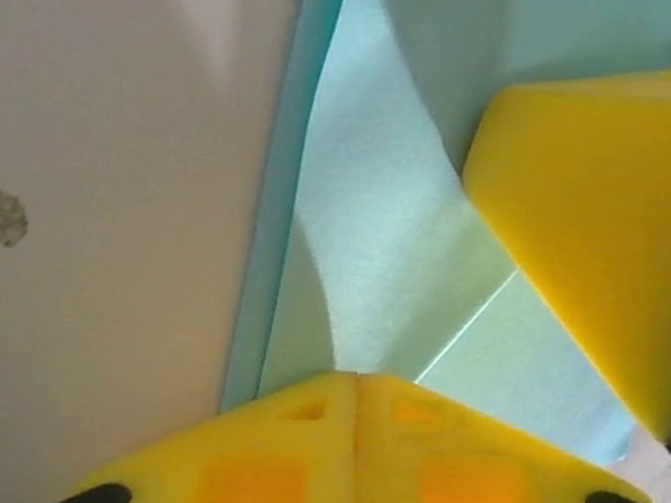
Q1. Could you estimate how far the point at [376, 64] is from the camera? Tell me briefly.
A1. Measured from the camera, the point at [376, 64] is 7.9 cm away.

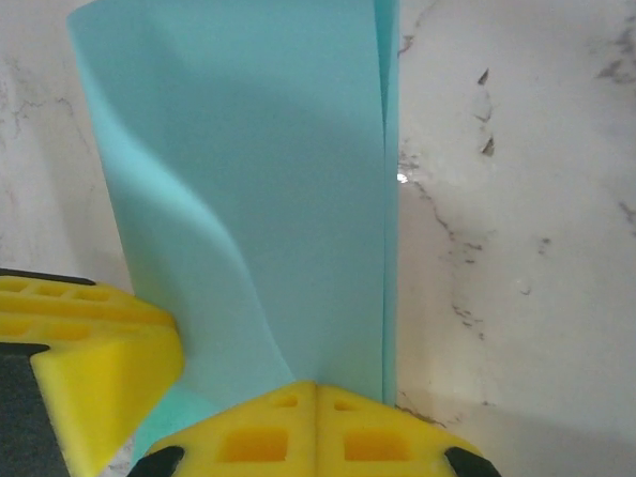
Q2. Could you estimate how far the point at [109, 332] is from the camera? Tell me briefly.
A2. Measured from the camera, the point at [109, 332] is 11.0 cm away.

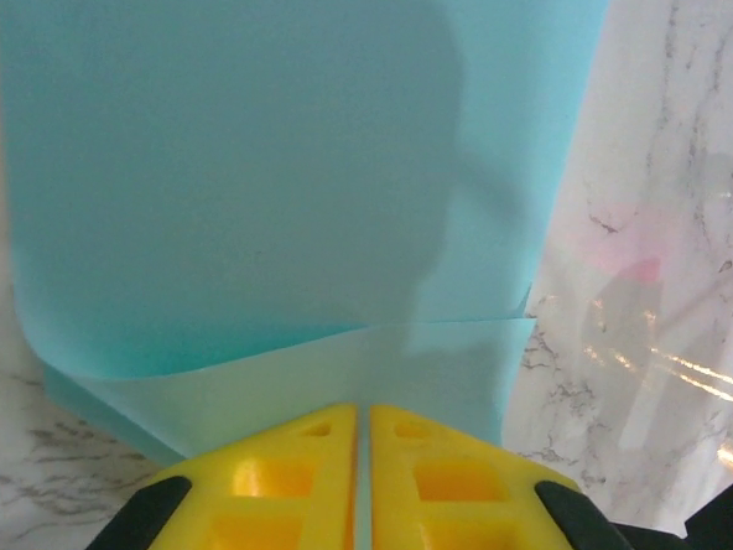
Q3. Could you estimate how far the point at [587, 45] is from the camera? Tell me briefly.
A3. Measured from the camera, the point at [587, 45] is 10.2 cm away.

